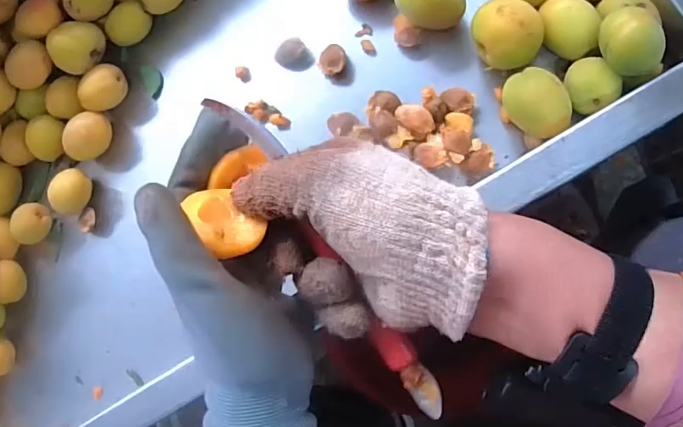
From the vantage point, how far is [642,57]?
27.4 centimetres

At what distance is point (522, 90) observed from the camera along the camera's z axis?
1.020 ft

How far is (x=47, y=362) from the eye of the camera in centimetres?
41.3

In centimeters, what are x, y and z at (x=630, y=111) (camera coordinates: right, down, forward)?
(17.2, -6.6, 27.6)

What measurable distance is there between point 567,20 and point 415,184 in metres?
0.185

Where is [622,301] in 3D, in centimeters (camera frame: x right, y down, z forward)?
(12.0, 3.5, 19.8)

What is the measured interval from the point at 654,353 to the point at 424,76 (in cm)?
24.6

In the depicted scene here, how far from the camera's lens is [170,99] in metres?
0.399

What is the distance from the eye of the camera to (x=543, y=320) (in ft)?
0.673

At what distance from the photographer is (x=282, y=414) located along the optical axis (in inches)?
9.27

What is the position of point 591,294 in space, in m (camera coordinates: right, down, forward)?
(0.104, 0.031, 0.197)

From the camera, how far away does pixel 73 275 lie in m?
0.409

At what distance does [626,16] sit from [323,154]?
0.677 feet

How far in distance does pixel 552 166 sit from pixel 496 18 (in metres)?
0.099

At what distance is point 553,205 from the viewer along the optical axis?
2.062 ft

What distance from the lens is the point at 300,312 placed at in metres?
0.277
